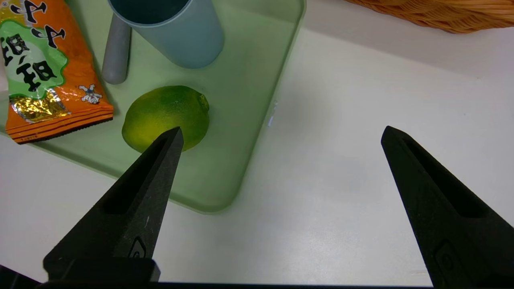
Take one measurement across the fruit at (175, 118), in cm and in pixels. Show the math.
Actual span ≈ 7.7 cm
Edges: (125, 120), (209, 117)
Span in pixels = √((209 - 125)² + (120 - 117)²) = 84 px
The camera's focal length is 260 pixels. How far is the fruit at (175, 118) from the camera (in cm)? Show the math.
Depth = focal length × actual span / span in pixels = 260 × 7.7 / 84 = 23.8 cm
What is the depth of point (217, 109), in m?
0.29
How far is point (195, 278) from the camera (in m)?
0.28
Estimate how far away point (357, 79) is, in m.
0.28
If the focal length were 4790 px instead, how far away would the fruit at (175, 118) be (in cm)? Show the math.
Depth = focal length × actual span / span in pixels = 4790 × 7.7 / 84 = 439.1 cm
